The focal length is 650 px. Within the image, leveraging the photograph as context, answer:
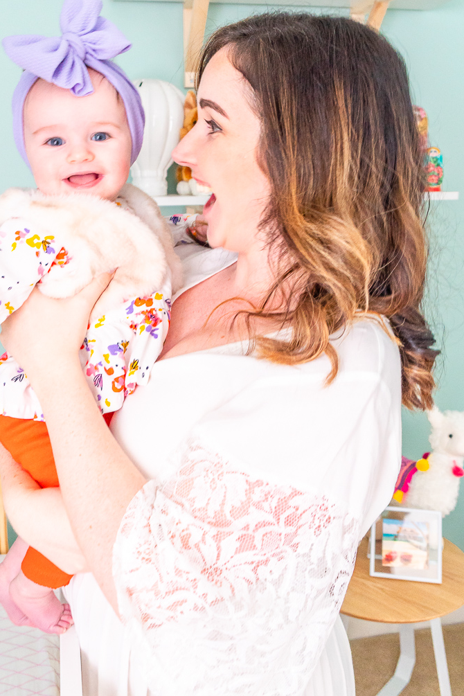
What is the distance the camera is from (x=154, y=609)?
0.74 m

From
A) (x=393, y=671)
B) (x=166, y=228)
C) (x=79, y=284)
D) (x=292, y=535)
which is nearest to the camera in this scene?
(x=292, y=535)

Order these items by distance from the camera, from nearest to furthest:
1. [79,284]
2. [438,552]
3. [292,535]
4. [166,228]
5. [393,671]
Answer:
[292,535] → [79,284] → [166,228] → [438,552] → [393,671]

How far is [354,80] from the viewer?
3.15 ft

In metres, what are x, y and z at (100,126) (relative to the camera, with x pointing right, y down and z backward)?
(-0.22, -0.37, -1.05)

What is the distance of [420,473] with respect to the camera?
2.06 metres

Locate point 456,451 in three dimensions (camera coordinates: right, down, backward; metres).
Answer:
(0.67, 0.31, -2.05)

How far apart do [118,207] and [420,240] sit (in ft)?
1.58

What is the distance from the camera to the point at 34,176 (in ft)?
3.44

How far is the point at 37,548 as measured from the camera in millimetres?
905

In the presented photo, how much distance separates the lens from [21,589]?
1107 mm

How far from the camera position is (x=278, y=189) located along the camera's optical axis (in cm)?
96

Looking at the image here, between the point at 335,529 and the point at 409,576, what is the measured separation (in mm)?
1239

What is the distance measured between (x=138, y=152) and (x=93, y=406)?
54cm

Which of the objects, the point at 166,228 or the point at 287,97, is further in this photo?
the point at 166,228

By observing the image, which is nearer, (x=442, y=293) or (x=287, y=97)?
(x=287, y=97)

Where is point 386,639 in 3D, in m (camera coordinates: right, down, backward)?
(0.57, 1.08, -2.55)

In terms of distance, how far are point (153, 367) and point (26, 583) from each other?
0.44 m

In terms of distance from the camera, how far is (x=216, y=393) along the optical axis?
0.87m

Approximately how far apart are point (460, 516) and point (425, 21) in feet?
5.91

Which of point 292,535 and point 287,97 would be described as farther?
point 287,97

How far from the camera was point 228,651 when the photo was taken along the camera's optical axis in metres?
0.76

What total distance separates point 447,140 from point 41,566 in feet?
6.33
